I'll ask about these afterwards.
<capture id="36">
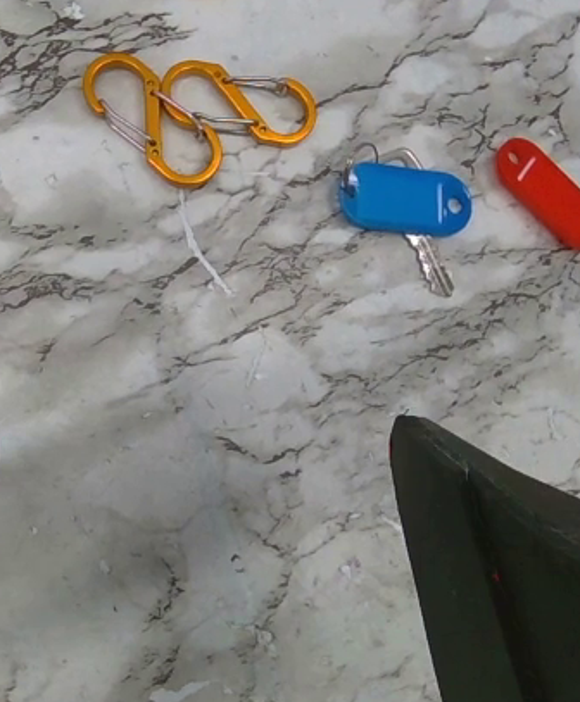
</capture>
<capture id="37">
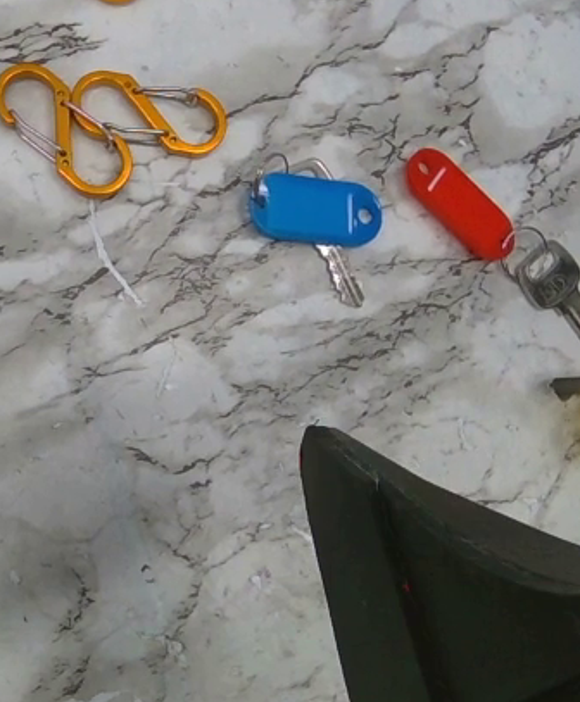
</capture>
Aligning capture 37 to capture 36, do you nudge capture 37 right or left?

right

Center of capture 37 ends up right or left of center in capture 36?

right

